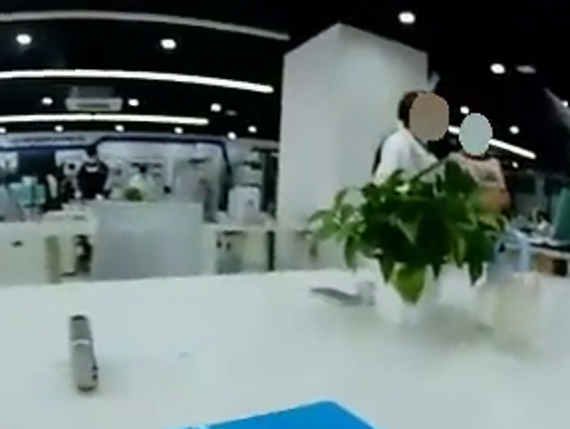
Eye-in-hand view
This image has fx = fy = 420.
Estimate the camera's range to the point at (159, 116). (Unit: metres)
roughly 5.084 m
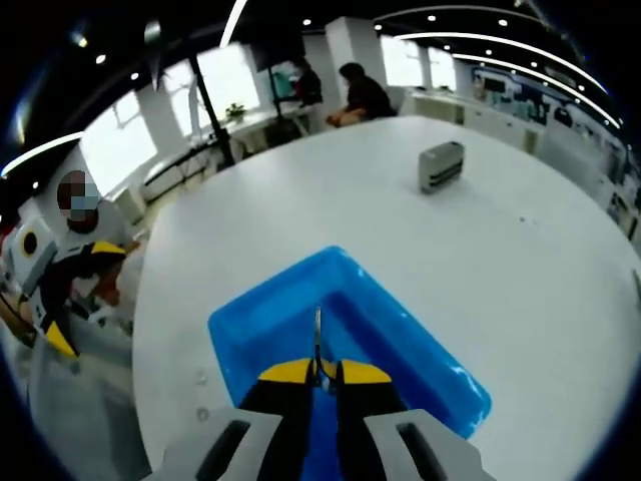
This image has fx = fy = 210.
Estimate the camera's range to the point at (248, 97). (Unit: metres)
roughly 2.840 m
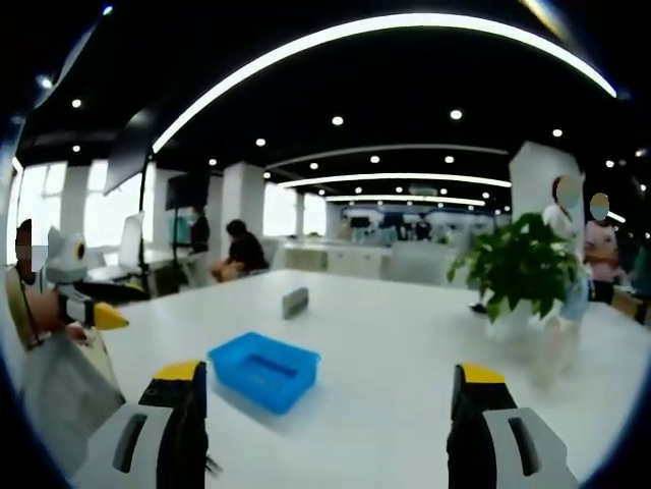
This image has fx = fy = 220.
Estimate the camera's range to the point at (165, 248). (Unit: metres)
roughly 3.252 m
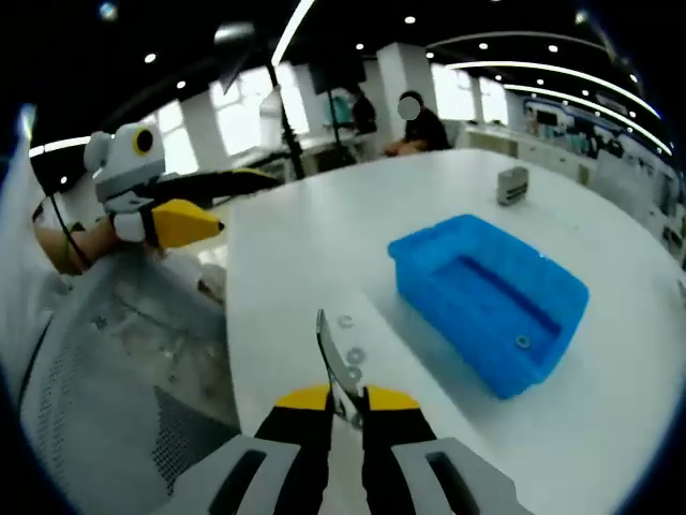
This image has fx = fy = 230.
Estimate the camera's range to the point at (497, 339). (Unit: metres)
roughly 0.110 m
